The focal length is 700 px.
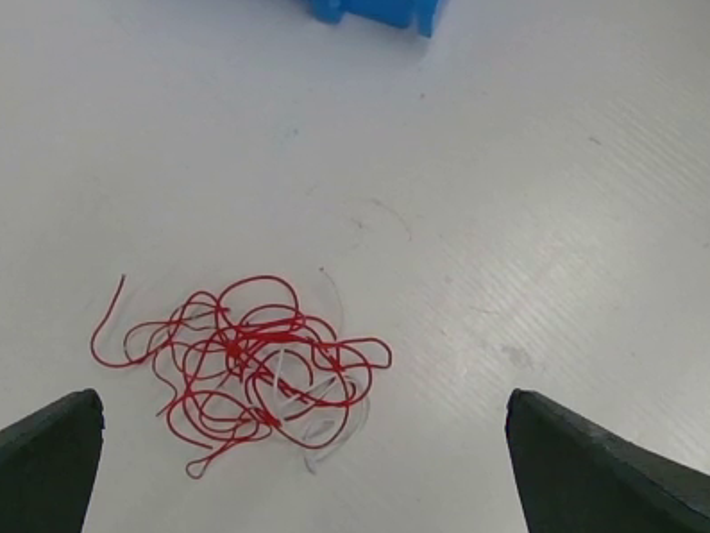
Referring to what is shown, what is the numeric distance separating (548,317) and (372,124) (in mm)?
151

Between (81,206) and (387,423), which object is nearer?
(387,423)

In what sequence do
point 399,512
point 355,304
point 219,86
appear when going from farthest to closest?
point 219,86 > point 355,304 > point 399,512

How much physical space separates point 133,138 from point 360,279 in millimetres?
166

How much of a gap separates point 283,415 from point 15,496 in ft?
0.967

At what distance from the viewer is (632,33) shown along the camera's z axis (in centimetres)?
42.6

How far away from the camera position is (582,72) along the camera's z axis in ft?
1.389

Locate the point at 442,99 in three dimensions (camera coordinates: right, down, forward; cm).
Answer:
(5.1, -9.7, 42.5)

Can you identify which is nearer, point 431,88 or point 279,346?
point 279,346

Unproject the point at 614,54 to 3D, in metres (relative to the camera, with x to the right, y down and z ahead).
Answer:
(0.149, -0.121, 0.425)

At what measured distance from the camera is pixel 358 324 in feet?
1.312

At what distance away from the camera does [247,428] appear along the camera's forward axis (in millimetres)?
391

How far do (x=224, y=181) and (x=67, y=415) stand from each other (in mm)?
309

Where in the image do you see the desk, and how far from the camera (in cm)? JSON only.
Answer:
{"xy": [628, 154], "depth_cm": 41.2}

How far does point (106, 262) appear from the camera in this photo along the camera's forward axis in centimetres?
41.5

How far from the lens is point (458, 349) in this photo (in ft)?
1.293

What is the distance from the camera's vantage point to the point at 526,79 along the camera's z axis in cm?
42.4

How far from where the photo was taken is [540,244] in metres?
0.404
